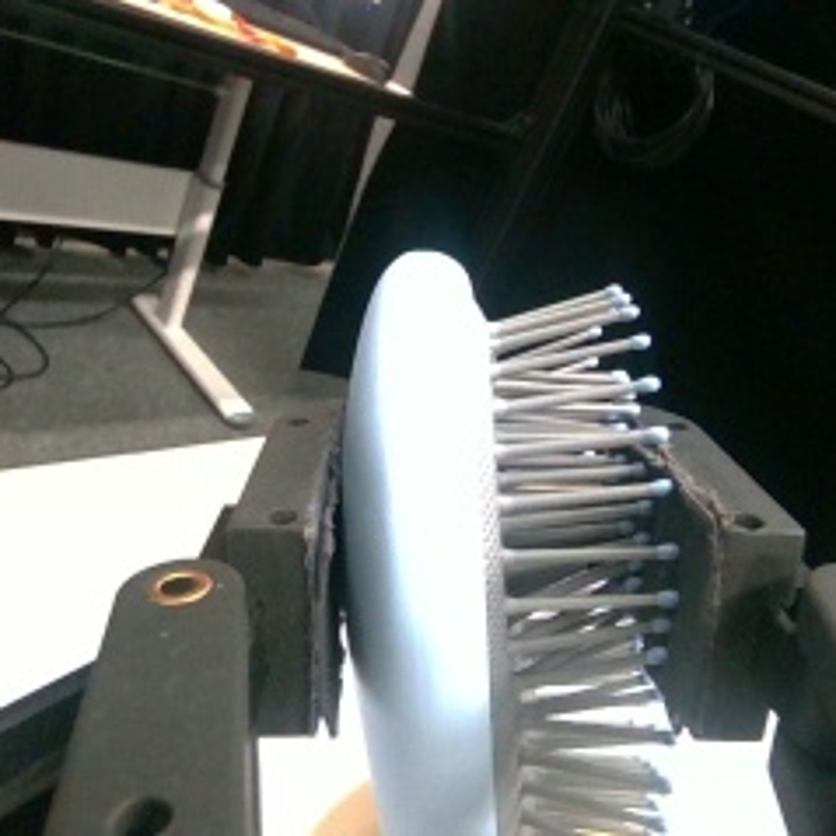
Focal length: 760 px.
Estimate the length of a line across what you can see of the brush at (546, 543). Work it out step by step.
Real span ≈ 3.9 cm
Opposite edges: (348, 543), (669, 543)
Apparent span = 669 - 348 = 321 px
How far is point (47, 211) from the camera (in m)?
1.466
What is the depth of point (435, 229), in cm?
151.3
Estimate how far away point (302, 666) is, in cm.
8.2
